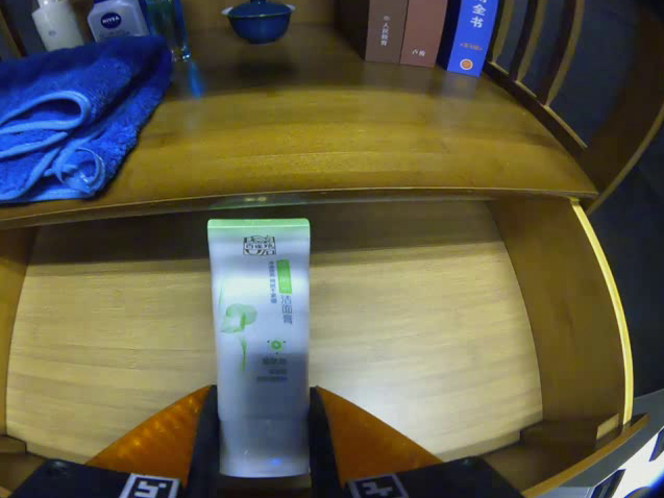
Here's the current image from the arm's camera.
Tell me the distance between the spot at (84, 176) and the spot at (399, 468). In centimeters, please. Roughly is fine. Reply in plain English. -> The distance of the spot at (84, 176) from the spot at (399, 468) is about 22 cm.
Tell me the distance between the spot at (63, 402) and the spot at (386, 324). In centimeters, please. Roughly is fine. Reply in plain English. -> The distance of the spot at (63, 402) from the spot at (386, 324) is about 30 cm.
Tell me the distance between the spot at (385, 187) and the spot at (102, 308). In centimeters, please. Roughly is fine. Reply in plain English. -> The distance of the spot at (385, 187) from the spot at (102, 308) is about 26 cm.
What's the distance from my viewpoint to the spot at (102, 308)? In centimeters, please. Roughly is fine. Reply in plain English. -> The estimated depth of the spot at (102, 308) from the camera is 25 cm.
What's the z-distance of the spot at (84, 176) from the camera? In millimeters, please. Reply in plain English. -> The depth of the spot at (84, 176) is 155 mm.
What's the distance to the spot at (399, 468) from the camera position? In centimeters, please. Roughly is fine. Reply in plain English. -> The spot at (399, 468) is at a depth of 7 cm.
